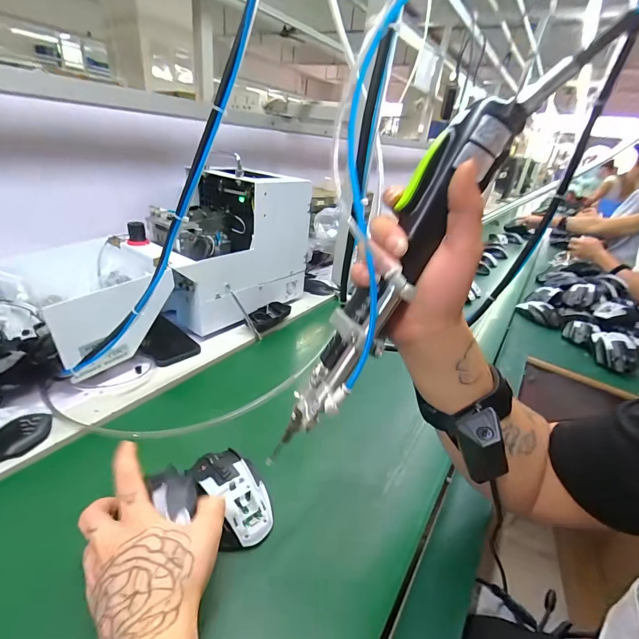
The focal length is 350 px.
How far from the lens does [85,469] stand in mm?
448

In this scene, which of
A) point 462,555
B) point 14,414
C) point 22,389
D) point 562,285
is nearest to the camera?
point 462,555

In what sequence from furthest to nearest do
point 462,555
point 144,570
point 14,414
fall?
1. point 14,414
2. point 462,555
3. point 144,570

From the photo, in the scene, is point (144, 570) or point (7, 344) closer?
point (144, 570)

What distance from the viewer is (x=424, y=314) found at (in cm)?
25.5

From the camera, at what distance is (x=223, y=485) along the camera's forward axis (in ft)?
1.189

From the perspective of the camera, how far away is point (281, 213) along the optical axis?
687 mm

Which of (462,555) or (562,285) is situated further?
(562,285)

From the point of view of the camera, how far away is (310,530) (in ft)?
1.332

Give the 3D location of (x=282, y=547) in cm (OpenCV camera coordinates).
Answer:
(-4.1, 25.4, 38.6)

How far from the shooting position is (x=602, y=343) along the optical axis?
75.5 cm

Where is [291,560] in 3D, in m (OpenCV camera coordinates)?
(-0.030, 0.262, 0.375)

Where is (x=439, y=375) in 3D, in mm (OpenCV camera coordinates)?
(98, 46, 284)

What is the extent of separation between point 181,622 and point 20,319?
17.02 inches

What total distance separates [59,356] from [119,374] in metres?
0.094

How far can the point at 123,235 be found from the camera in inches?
25.02

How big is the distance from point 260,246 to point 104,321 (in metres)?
0.306

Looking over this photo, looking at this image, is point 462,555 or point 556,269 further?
point 556,269

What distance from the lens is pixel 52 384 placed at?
49.9 centimetres

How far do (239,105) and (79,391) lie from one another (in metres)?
0.814

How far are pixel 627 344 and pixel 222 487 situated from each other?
2.866 ft

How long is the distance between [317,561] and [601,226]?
191.6cm

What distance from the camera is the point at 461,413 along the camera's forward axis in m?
0.290
